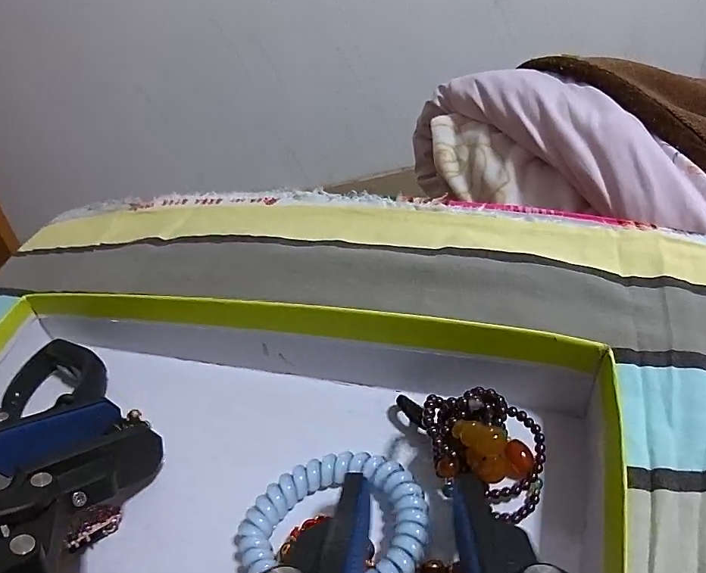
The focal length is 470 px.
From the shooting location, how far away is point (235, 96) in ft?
3.498

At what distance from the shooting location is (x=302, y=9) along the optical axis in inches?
37.87

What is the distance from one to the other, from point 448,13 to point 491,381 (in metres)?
1.148

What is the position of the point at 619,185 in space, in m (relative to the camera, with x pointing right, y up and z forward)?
(0.205, 0.089, 0.322)

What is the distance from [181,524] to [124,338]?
0.098m

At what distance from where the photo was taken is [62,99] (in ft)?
3.126

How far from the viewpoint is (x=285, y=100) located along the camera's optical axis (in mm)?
1098

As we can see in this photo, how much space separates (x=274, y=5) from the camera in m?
0.945

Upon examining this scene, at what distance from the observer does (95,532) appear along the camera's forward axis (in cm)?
12.7

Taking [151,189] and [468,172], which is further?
[151,189]

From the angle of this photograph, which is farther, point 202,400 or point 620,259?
point 620,259

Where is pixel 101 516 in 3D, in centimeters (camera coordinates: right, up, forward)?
(-9.0, -7.4, 13.1)

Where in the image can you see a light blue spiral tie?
(291, 493)

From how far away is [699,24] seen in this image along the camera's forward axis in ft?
3.424

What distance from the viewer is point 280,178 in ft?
4.012

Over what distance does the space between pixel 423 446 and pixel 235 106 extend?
3.659 ft

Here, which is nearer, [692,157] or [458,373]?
[458,373]

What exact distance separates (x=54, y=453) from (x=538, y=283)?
196mm
